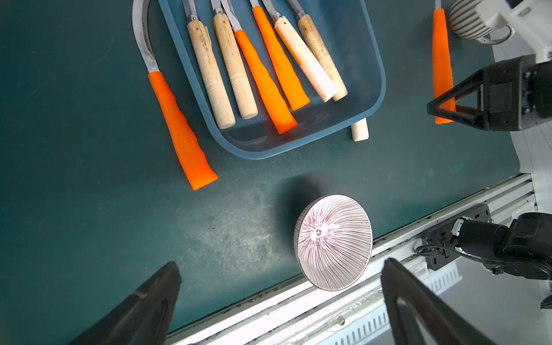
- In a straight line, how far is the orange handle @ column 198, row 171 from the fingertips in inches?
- My estimate: 6.9in.
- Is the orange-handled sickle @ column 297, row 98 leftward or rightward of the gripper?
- Right, I think.
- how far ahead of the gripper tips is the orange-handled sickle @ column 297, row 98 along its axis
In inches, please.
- Close to 8.9in.
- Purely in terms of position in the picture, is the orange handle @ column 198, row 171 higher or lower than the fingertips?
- In the picture, the orange handle @ column 198, row 171 appears higher than the fingertips.
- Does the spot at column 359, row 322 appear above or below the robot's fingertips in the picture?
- The spot at column 359, row 322 appears below the robot's fingertips in the picture.
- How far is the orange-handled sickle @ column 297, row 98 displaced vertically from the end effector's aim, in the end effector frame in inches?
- About 1.8in up.
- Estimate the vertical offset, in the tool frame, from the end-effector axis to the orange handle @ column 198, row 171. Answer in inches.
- Move 0.9in down.
